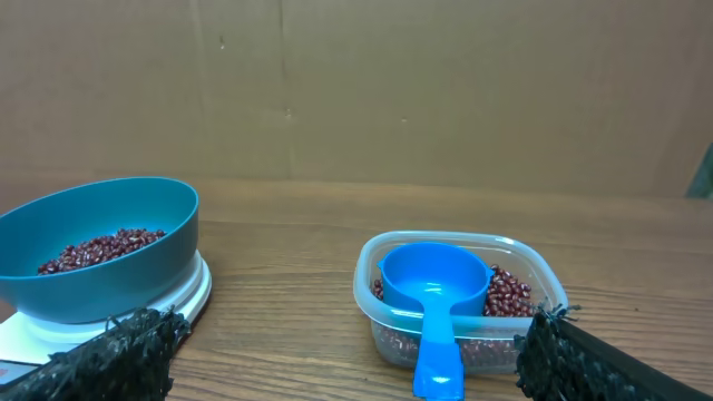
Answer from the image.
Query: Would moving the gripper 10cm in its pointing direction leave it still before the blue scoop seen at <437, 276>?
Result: yes
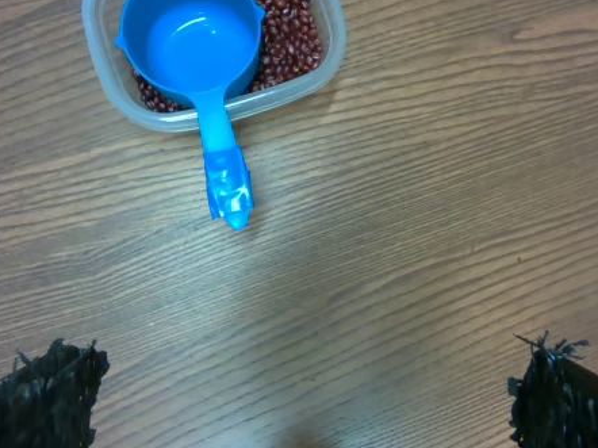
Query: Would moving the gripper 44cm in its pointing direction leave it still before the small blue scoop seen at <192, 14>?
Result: no
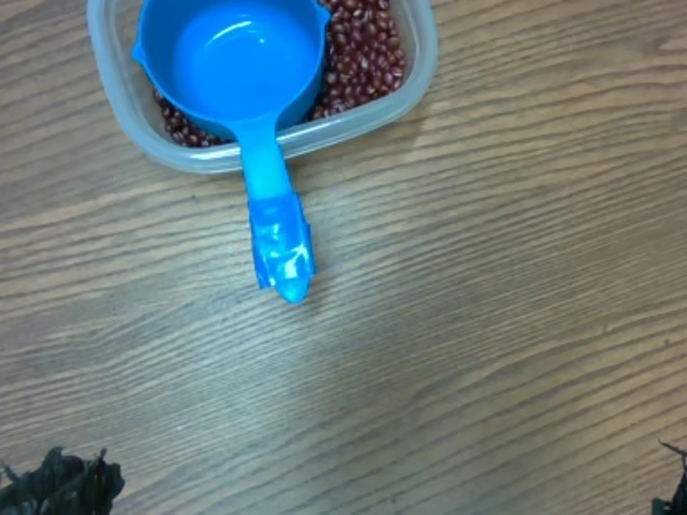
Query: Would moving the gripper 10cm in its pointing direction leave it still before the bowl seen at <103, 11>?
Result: yes
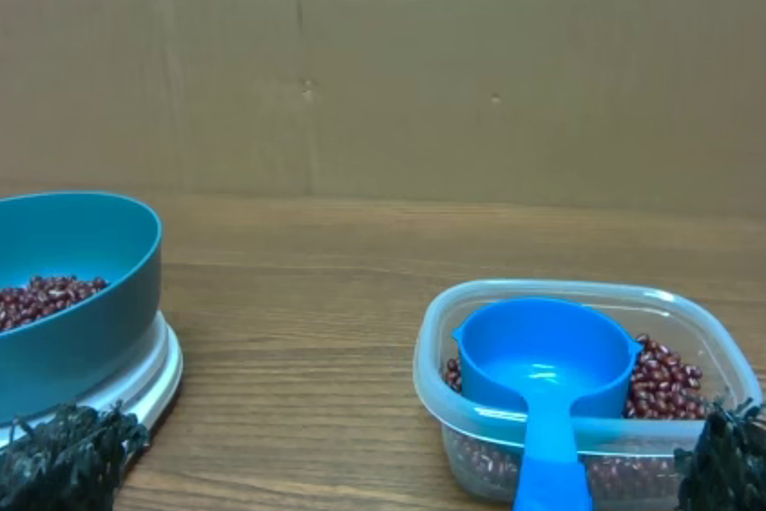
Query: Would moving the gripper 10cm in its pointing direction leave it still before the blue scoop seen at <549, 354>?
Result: yes
